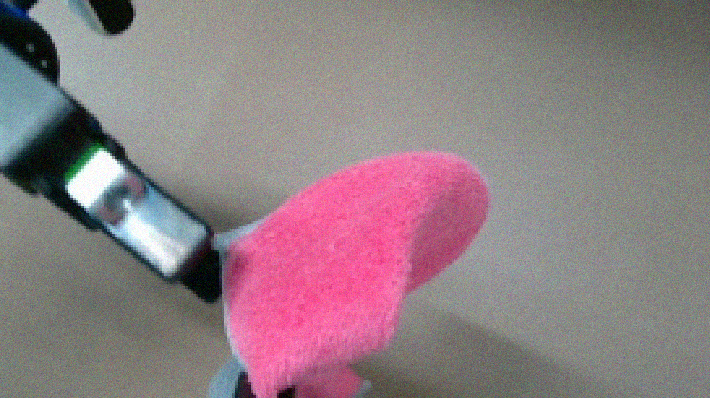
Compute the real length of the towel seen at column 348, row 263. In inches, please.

3.5 inches

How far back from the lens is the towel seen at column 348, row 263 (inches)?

6.1 inches

